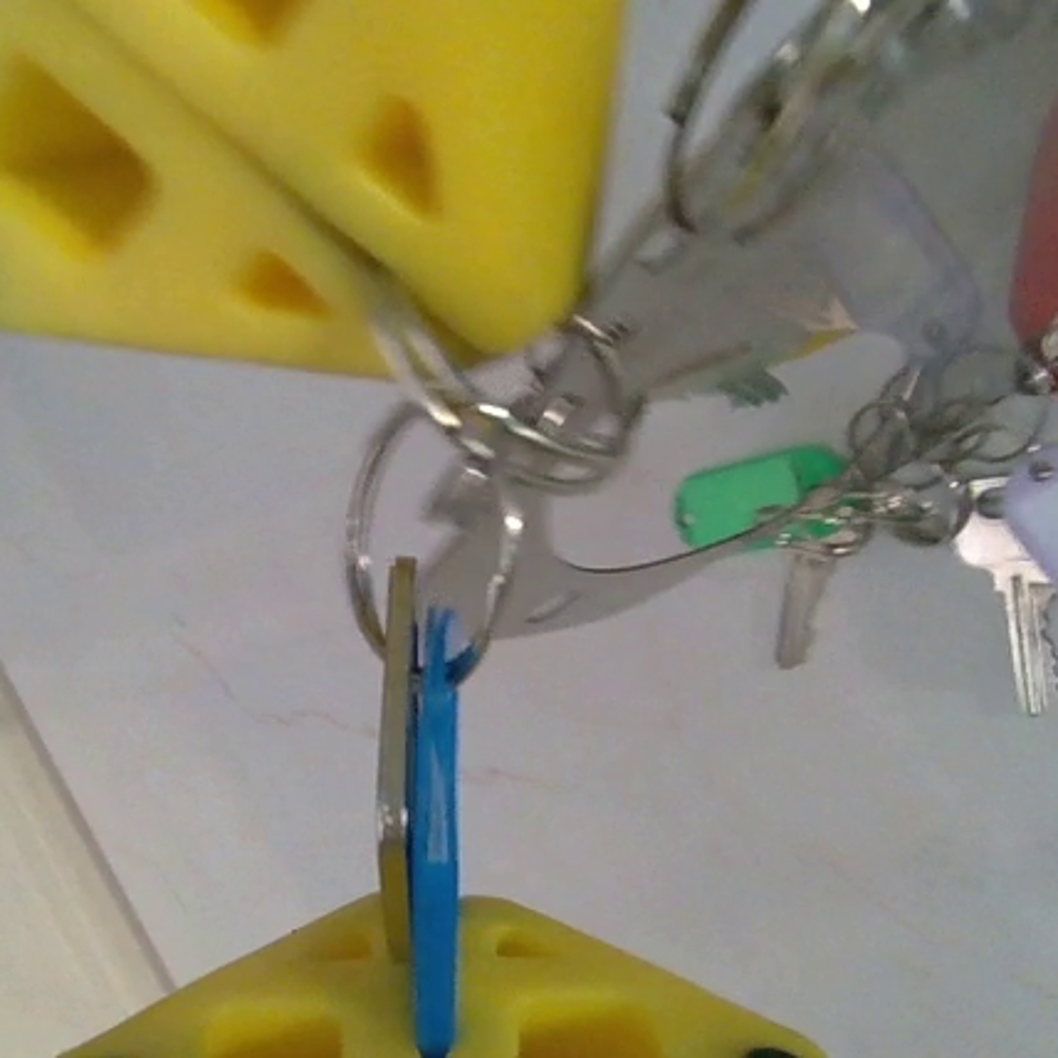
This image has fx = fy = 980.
The actual length of the green tag at pixel (725, 500) is close to 4 centimeters.
Looking through the camera, the green tag at pixel (725, 500) is about 24 centimeters away.
The estimated depth of the pale tagged key at pixel (987, 545) from the camera is 20 centimeters.
